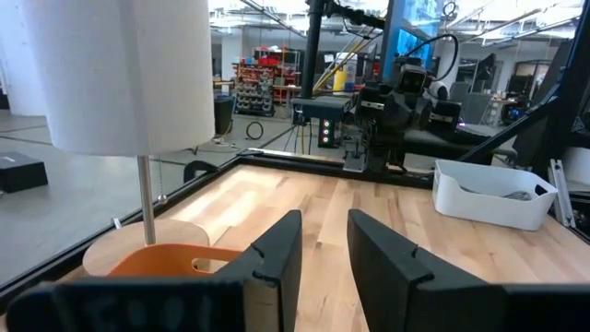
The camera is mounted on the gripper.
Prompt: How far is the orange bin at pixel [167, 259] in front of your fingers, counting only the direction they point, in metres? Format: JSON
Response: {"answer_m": 0.148}

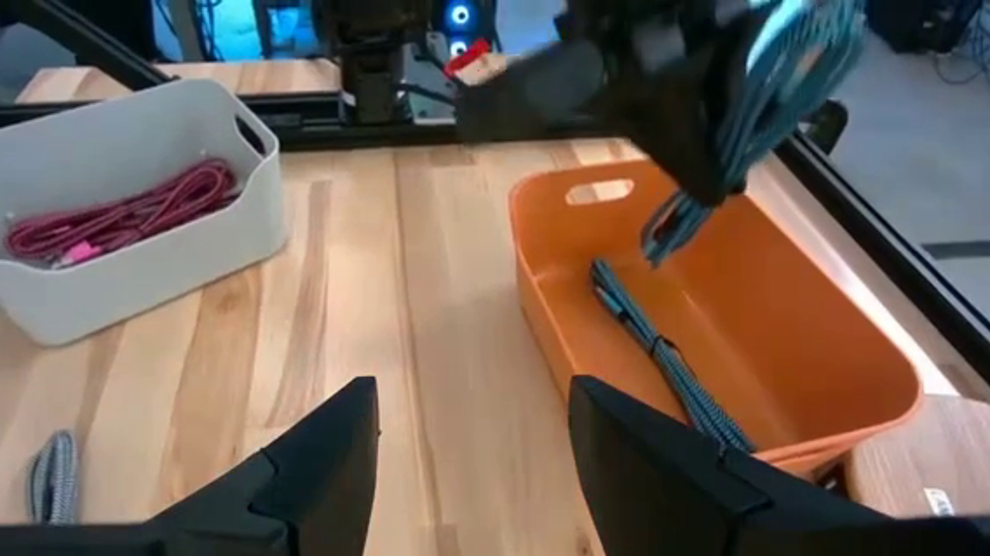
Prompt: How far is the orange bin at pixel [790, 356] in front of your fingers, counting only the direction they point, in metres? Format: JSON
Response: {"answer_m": 0.193}

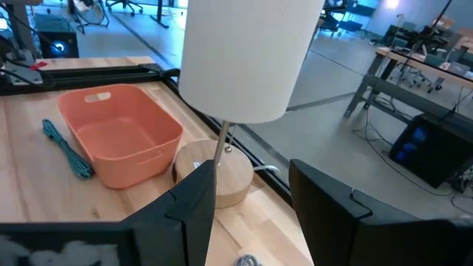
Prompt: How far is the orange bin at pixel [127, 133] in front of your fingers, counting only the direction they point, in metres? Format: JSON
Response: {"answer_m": 0.353}

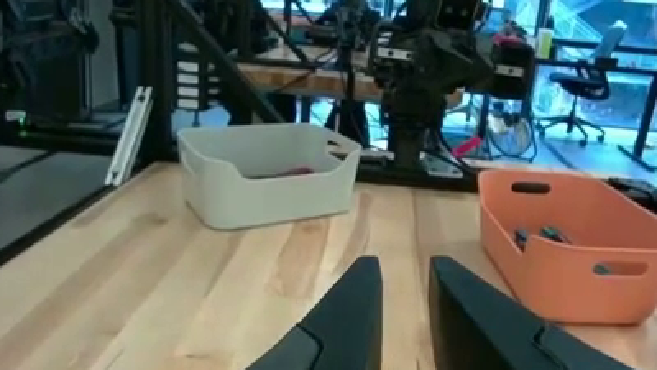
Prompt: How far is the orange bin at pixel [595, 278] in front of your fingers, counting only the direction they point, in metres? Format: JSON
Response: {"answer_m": 0.283}

